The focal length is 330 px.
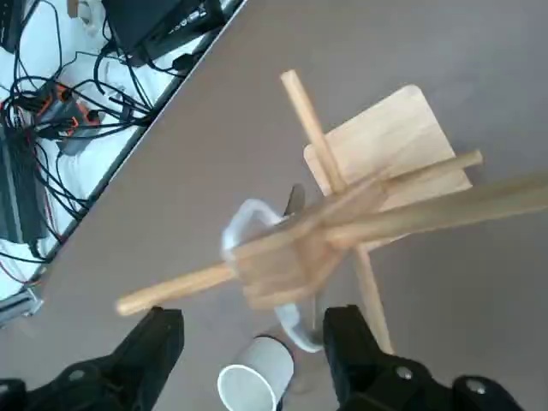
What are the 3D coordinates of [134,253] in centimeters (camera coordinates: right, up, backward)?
(-26.8, -8.3, -62.3)

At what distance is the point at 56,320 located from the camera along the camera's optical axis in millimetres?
780

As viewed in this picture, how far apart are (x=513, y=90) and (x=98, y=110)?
60.8 centimetres

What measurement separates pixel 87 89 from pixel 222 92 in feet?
0.914

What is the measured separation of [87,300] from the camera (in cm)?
71.5

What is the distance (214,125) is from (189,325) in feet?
1.192

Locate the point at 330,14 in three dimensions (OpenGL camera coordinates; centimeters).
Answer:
(6.5, 23.7, -40.1)

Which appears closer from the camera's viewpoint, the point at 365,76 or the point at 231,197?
the point at 365,76

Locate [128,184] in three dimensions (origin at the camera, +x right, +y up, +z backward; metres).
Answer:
(-0.266, 0.044, -0.593)

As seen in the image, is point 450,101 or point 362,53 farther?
point 362,53

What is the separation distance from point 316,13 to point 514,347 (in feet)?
1.553

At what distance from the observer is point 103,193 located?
624mm

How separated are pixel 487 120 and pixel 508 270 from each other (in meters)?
0.174

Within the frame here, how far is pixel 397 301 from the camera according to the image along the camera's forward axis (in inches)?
17.39

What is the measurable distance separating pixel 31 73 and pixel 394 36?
0.674m

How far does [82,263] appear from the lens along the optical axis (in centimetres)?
69.3

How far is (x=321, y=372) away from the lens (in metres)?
0.513

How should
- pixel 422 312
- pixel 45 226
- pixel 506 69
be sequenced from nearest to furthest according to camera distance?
pixel 506 69, pixel 422 312, pixel 45 226

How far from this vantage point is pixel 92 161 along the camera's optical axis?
2.061ft

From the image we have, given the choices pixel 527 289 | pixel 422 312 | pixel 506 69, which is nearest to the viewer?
pixel 506 69

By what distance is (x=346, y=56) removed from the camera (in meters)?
0.404

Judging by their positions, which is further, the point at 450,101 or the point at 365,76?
the point at 365,76

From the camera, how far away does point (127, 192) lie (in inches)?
23.55
